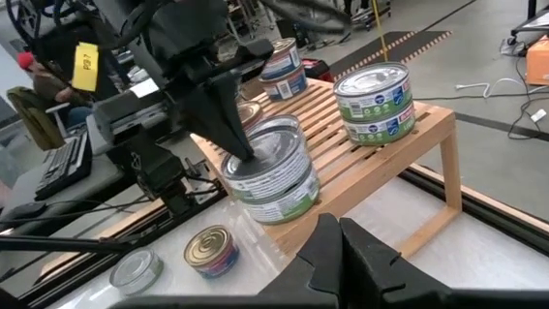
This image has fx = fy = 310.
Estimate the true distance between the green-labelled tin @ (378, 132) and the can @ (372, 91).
That's roughly 47 mm.

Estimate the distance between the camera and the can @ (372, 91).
328 mm.

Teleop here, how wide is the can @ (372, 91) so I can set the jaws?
Probably around 79 mm.

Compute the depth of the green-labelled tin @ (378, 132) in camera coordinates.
It's 350 mm away.

